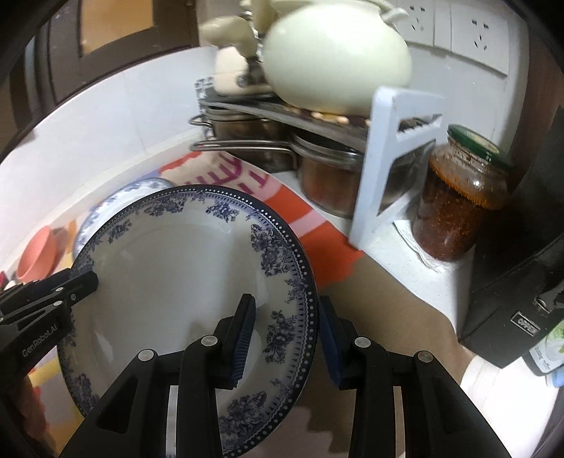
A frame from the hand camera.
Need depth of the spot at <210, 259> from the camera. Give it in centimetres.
14.4 centimetres

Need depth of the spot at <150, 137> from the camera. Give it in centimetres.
34.2 centimetres

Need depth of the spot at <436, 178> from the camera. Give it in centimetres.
16.9 centimetres

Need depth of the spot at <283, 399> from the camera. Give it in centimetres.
8.5 centimetres

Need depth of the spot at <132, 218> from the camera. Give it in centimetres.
15.9 centimetres

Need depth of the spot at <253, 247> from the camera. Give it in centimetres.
14.2 centimetres

